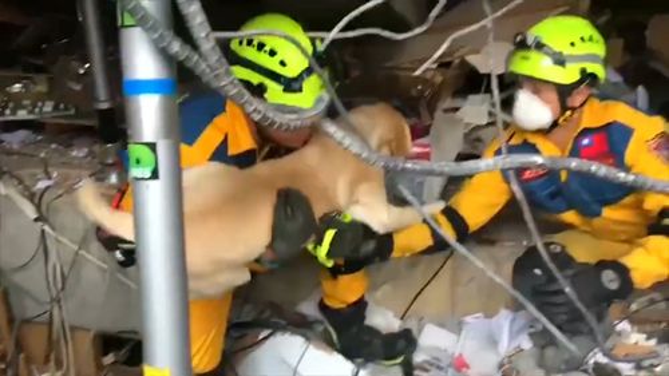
| the black glove located at (580,278) length (meters) | 0.3 |
| front-most of the blue tape on pole, the black glove located at (580,278) | blue tape on pole |
| the blue tape on pole end-to-end length (meters) | 0.1 |
